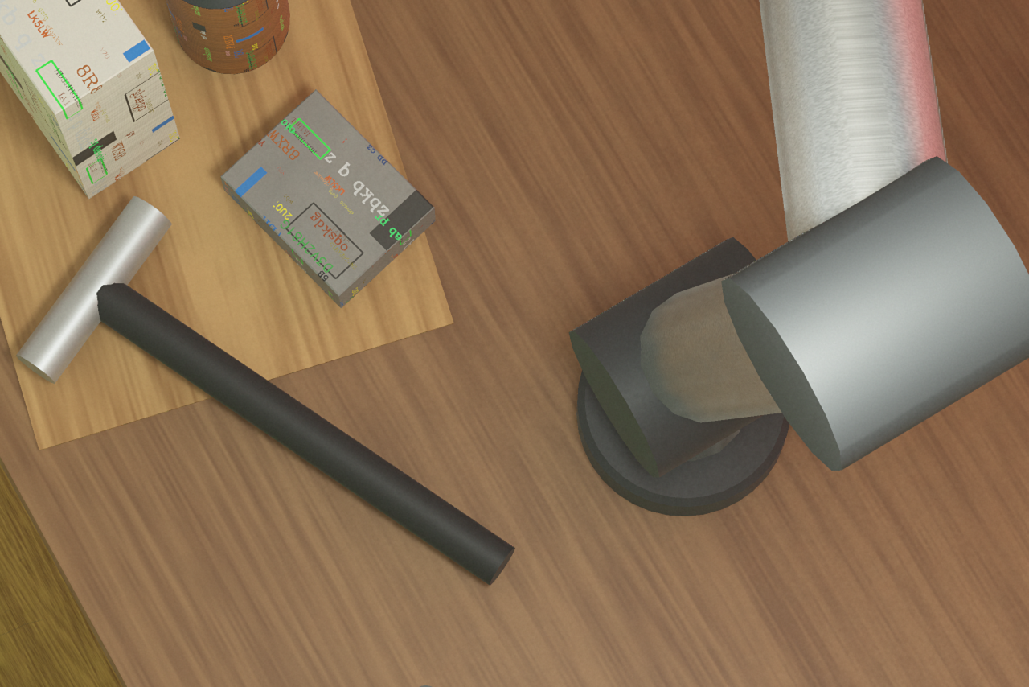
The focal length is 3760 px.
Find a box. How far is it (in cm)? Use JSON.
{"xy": [328, 198], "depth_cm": 208.1}
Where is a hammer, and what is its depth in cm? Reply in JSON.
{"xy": [242, 389], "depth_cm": 205.9}
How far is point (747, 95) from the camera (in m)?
2.127
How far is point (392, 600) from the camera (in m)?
2.059
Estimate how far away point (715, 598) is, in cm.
205.9
